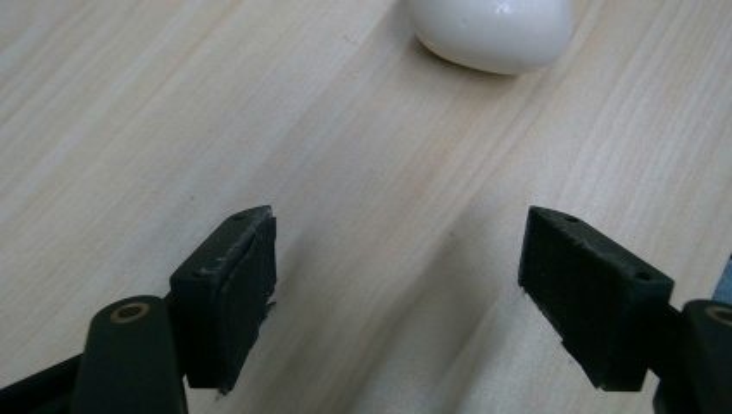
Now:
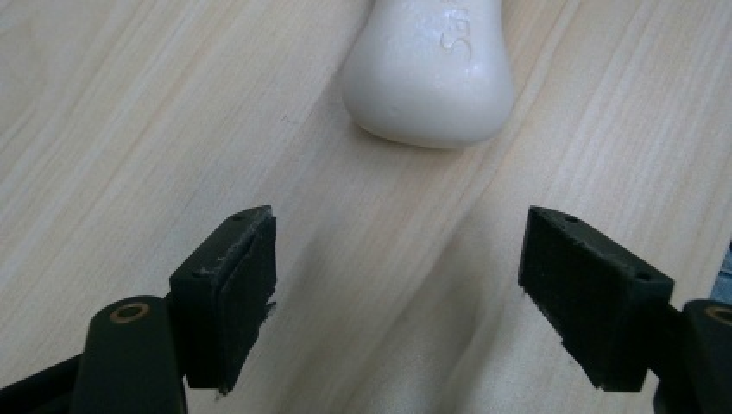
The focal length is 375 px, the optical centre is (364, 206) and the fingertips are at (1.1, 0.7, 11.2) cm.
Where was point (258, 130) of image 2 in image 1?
[317, 45]
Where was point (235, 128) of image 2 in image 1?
[295, 42]
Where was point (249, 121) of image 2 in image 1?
[309, 36]
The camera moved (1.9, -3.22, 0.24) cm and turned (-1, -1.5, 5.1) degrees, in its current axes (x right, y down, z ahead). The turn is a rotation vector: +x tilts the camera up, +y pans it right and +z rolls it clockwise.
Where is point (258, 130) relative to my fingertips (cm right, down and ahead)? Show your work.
Same point in image 1: (317, 45)
Lens distortion: small
Corrected for the turn = (317, 45) rotated by (1, 1.5, -5.1) degrees = (312, 42)
Shift in y = 42 - 130 = -88 px
Pixels from centre = 42 - 206 = -164 px
Depth = (focal length * move down - pixels from centre * move ahead) / shift = (375 * (-3.22) - (-164) * 0.24) / (-88) = (-1207.5 - (-39.36)) / (-88) = -1168.14 / (-88) = 13.3 cm
Right of the camera = (x - centre x) * depth / focal length = (258 - 364) * 13.3 / 375 = -3.8 cm
Down from the camera = (y - centre y) * depth / focal length = (130 - 206) * 13.3 / 375 = -2.7 cm
From the fingertips = (right, down, depth) - fingertips = (-3.8, -2.7, 13.3) - (1.1, 0.7, 11.2) = (-4.9, -3.4, 2.1) cm
If I closed now, would that point be between the fingertips? no
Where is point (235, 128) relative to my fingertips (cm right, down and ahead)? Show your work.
Same point in image 1: (295, 42)
Lens distortion: small
Corrected for the turn = (295, 42) rotated by (1, 1.5, -5.1) degrees = (290, 41)
Shift in y = 41 - 128 = -87 px
Pixels from centre = 41 - 206 = -165 px
Depth = (focal length * move down - pixels from centre * move ahead) / shift = (375 * (-3.22) - (-165) * 0.24) / (-87) = (-1207.5 - (-39.6)) / (-87) = -1167.9 / (-87) = 13.4 cm
Right of the camera = (x - centre x) * depth / focal length = (235 - 364) * 13.4 / 375 = -4.6 cm
Down from the camera = (y - centre y) * depth / focal length = (128 - 206) * 13.4 / 375 = -2.8 cm
From the fingertips = (right, down, depth) - fingertips = (-4.6, -2.8, 13.4) - (1.1, 0.7, 11.2) = (-5.7, -3.5, 2.2) cm
If I closed now, would that point be between the fingertips? no
